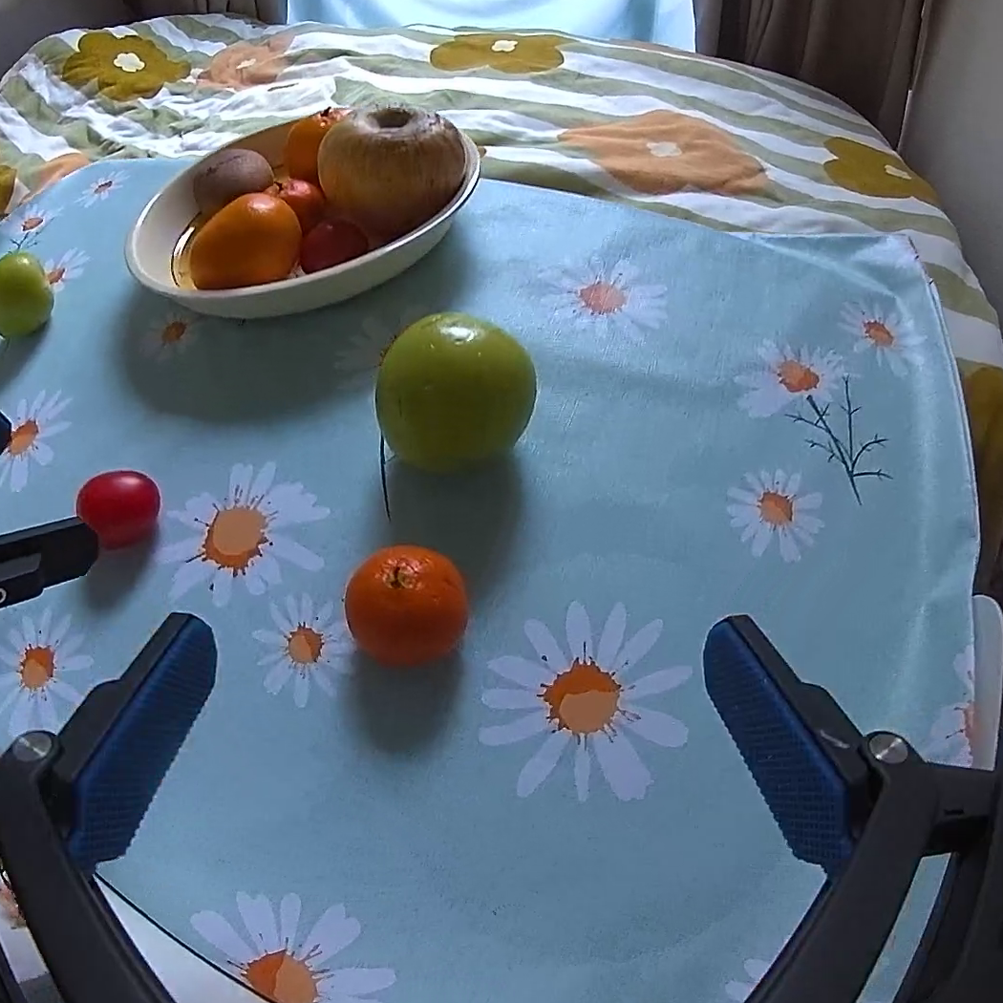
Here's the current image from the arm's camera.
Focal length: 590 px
<question>Horizontally in the camera view, the space between the small orange at (x=403, y=604) and the small green apple at (x=15, y=297) lies on which side of the small green apple at (x=15, y=297), left or right?
A) right B) left</question>
<answer>A)</answer>
<question>Suppose the small green apple at (x=15, y=297) gets flicked horizontally so it crosses the whole picture before leaving. Does it go right or left?
A) left B) right</question>
<answer>B)</answer>
<question>If the robot must leave behind whichever item appears nearer the top of the photo, which of the small orange at (x=403, y=604) or the large green apple at (x=456, y=388) does it take?
A) the large green apple B) the small orange</question>
<answer>B)</answer>
<question>If a bug swapped left and right in a detector, which object would it wrongly call the left one, the red tomato at (x=117, y=504) or the small orange at (x=403, y=604)?
A) the red tomato B) the small orange</question>
<answer>B)</answer>
<question>For a vector drawn from the large green apple at (x=456, y=388) to the red tomato at (x=117, y=504) in image coordinates, does its horizontal component point right or left?
A) left B) right</question>
<answer>A)</answer>
